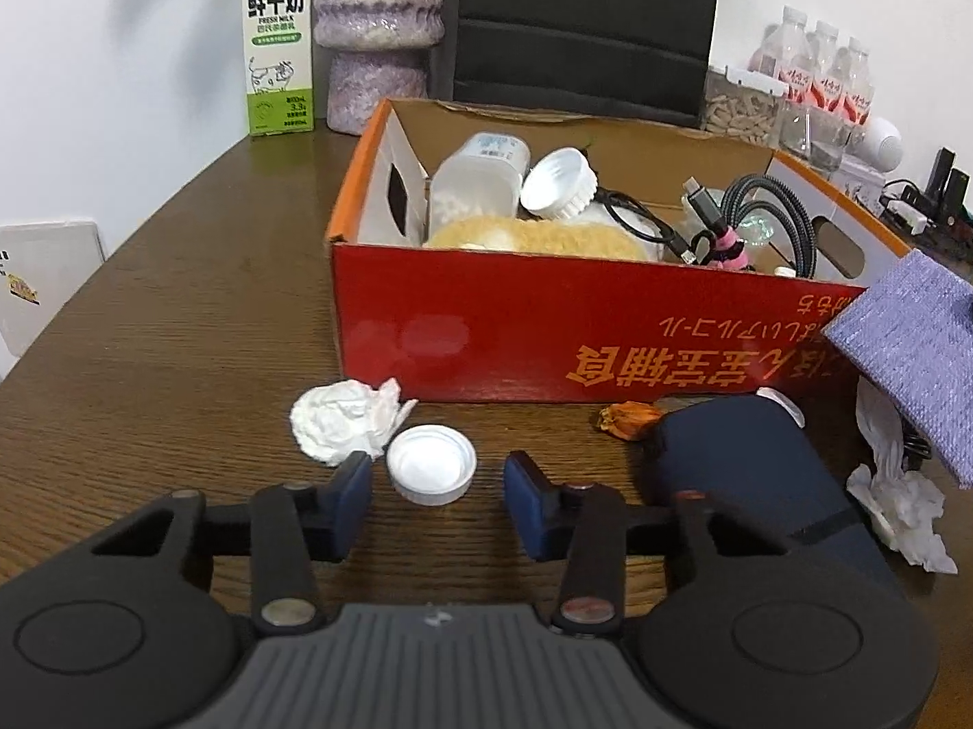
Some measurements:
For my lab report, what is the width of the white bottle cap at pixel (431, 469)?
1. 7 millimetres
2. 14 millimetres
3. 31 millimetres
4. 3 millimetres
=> 3
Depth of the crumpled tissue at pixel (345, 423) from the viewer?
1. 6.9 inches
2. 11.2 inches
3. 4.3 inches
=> 1
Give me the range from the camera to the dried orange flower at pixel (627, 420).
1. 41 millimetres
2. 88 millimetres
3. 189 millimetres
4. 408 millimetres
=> 3
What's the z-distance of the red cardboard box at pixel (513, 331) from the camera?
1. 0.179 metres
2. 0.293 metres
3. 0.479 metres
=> 1
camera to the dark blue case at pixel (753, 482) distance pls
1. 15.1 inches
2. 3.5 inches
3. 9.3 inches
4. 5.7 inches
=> 4
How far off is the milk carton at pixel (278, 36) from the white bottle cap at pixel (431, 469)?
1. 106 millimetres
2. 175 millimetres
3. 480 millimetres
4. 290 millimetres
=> 3
